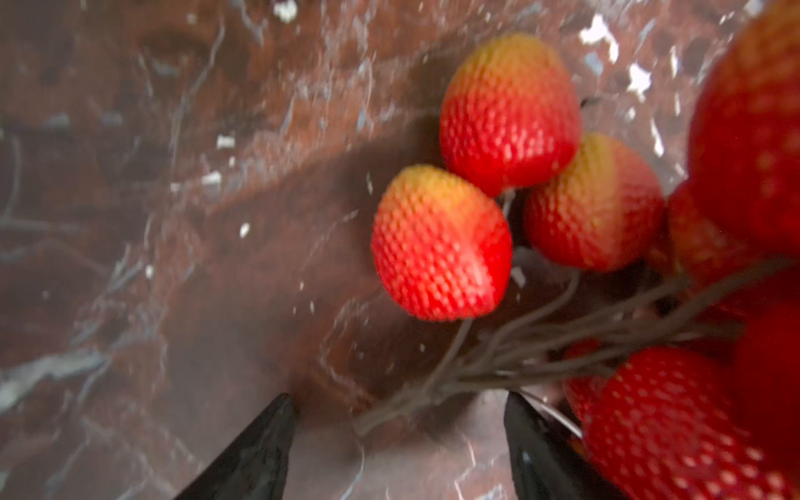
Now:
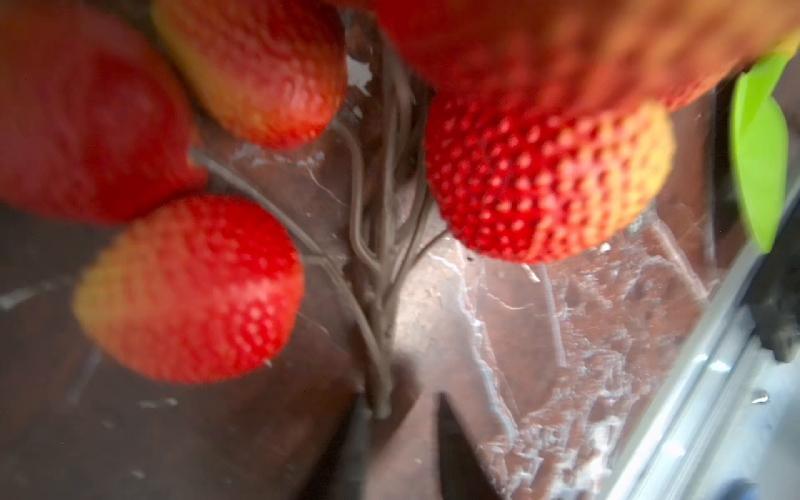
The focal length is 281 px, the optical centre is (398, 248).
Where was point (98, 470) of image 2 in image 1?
[404, 335]
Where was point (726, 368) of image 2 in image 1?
out of view
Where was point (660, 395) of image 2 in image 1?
out of view
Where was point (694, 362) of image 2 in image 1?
out of view
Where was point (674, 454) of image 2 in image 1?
out of view
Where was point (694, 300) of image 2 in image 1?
out of view
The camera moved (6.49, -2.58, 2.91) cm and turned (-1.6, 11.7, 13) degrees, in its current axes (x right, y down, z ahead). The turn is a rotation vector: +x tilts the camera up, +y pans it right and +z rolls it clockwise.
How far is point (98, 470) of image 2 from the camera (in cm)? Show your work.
Match in image 1: (404, 335)
Lens distortion: small, but non-square pixels can throw off triangulation
Depth: about 7.2 cm
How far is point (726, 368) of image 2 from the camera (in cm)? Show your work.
Match in image 1: out of view, so can't triangulate
Depth: about 19.2 cm
